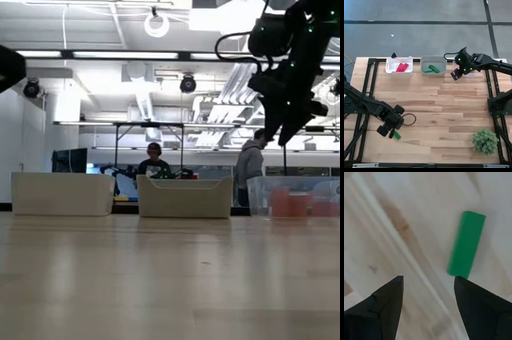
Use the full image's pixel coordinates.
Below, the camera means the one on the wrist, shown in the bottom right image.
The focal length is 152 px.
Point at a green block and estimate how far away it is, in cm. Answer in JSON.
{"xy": [466, 244], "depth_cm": 17.3}
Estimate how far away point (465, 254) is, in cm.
17.5
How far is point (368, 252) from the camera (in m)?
0.185
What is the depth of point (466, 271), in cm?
17.8
